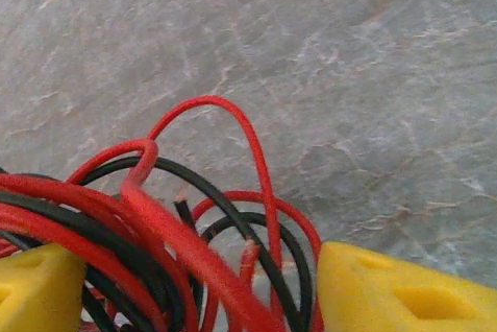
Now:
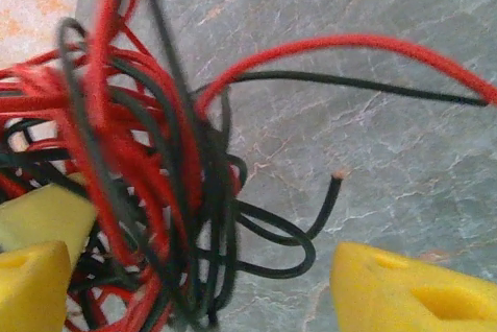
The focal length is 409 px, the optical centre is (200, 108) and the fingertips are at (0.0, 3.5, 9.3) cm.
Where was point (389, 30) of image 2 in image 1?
[231, 6]
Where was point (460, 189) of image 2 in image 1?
[308, 186]
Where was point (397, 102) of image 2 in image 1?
[243, 90]
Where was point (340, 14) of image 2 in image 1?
out of view
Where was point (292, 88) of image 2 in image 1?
[138, 78]
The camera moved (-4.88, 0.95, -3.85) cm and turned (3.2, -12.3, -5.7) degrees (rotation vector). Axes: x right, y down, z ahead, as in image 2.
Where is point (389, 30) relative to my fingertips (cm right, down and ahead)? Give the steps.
Same point in image 1: (231, 6)
Lens distortion: small
Corrected for the turn = (231, 6) rotated by (-3.2, 12.3, 5.7) degrees = (330, 34)
Parallax in x = 330 - 389 = -59 px
Pixels from centre = 330 - 200 = 130 px
Depth = (focal length * move right - pixels from centre * move ahead) / parallax = (409 * (-4.88) - 130 * (-3.85)) / (-59) = (-1995.92 - (-500.5)) / (-59) = -1495.42 / (-59) = 25.3 cm
Right of the camera = (x - centre x) * depth / focal length = (389 - 200) * 25.3 / 409 = 11.7 cm
Down from the camera = (y - centre y) * depth / focal length = (30 - 108) * 25.3 / 409 = -4.8 cm
From the fingertips = (right, down, depth) - fingertips = (11.7, -4.8, 25.3) - (0.0, 3.5, 9.3) = (11.7, -8.3, 16.0) cm
Between the fingers? no
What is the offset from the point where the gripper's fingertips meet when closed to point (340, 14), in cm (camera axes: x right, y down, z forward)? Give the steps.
Same point in image 1: out of view, so can't triangulate
Depth by eye ~ 27.6 cm
Right of the camera = (x - centre x) * depth / focal length = (340 - 200) * 27.6 / 409 = 9.4 cm
Down from the camera = (y - centre y) * depth / focal length = (14 - 108) * 27.6 / 409 = -6.3 cm
From the fingertips = (right, down, depth) - fingertips = (9.4, -6.3, 27.6) - (0.0, 3.5, 9.3) = (9.4, -9.8, 18.3) cm
Between the fingers? no
